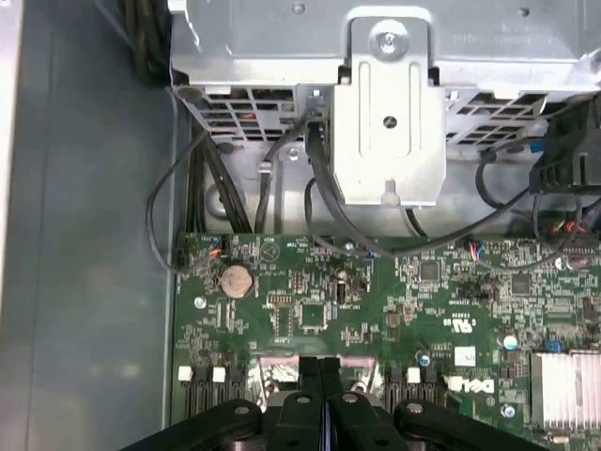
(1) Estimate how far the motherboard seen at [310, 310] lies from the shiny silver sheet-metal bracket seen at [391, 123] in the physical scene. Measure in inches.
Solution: 5.0 in.
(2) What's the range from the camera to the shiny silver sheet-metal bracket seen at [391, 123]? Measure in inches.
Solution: 6.3 in.
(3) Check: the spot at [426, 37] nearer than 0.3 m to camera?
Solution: Yes.
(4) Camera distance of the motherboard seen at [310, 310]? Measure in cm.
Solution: 23.6 cm.
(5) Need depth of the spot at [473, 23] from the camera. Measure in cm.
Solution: 16.3 cm.
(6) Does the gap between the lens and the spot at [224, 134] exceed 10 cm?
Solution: Yes.
